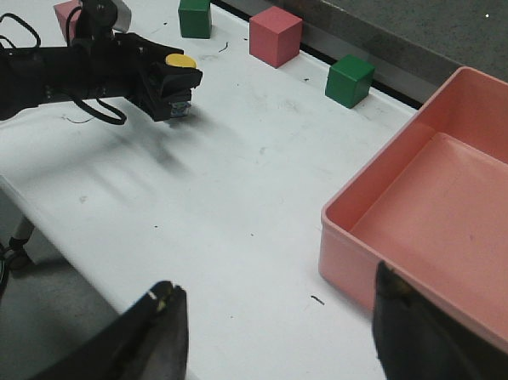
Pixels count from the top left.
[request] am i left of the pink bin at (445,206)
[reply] Yes.
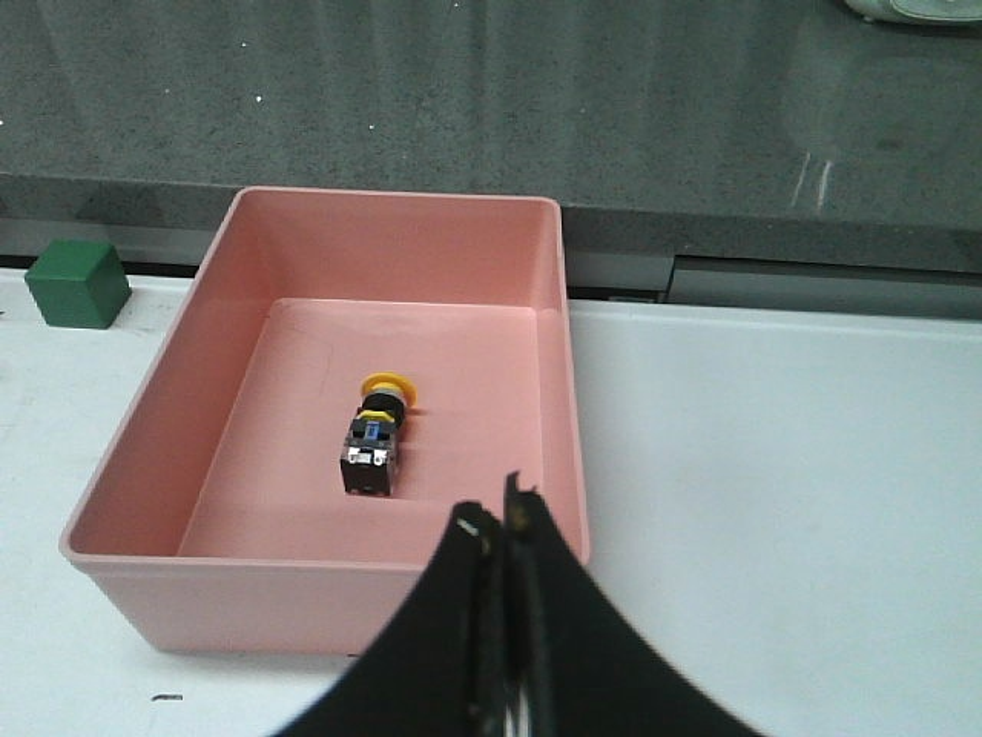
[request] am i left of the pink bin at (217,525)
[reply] No.
